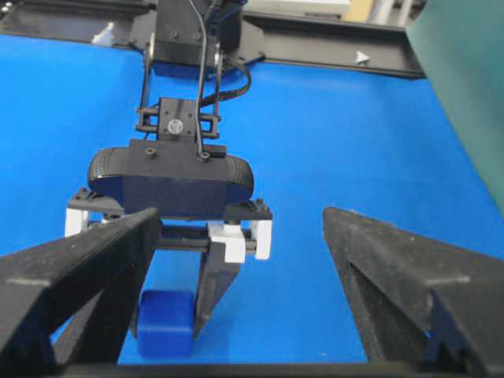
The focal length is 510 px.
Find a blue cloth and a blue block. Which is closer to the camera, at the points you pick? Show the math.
Blue cloth: pixel (365, 143), depth ≈ 65.5 cm
Blue block: pixel (167, 311), depth ≈ 37.0 cm
Compare the depths: 37.0 < 65.5
Answer: blue block
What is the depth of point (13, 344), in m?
0.080
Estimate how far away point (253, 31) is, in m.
0.808
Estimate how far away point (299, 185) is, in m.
0.577
